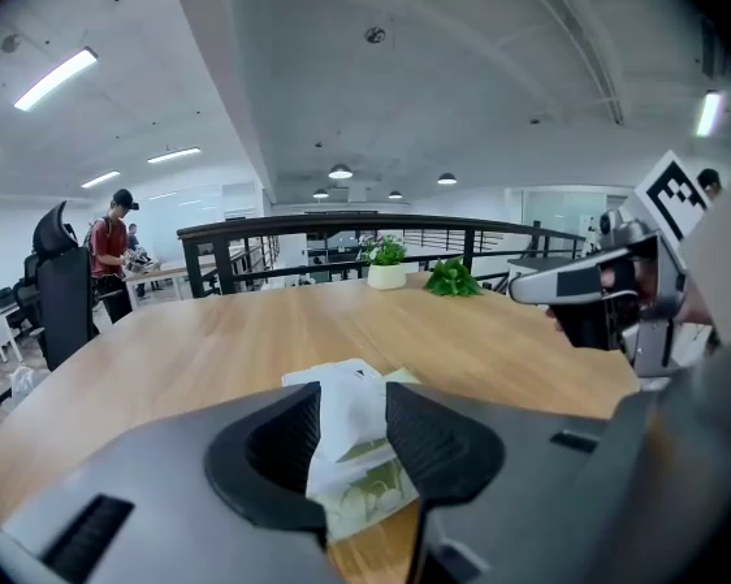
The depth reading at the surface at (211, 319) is 416 millimeters.
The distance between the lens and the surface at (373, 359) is 298 millimeters.
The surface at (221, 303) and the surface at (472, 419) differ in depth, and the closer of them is the surface at (472, 419).
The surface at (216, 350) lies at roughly 298 millimeters from the camera.
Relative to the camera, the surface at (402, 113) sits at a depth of 3165 millimeters.
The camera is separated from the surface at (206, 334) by 344 millimeters.
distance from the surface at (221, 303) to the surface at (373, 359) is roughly 511 millimeters
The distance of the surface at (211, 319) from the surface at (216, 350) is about 172 millimeters.
